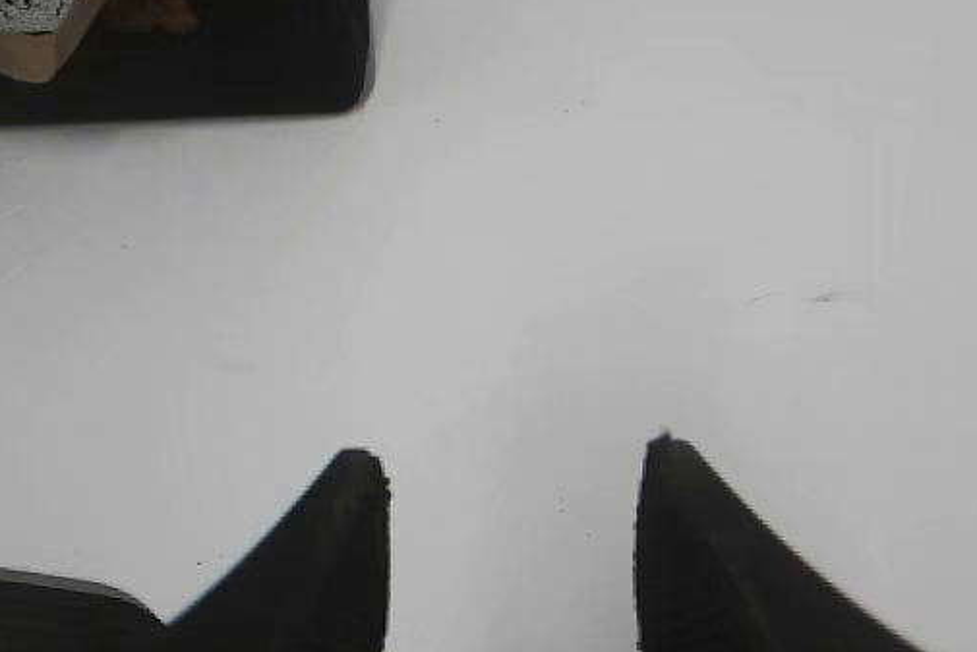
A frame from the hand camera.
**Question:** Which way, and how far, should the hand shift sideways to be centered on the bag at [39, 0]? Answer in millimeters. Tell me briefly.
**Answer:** About 186 mm to the left, I think.

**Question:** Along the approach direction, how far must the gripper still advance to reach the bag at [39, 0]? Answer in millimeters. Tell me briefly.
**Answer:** The bag at [39, 0] is 310 mm ahead.

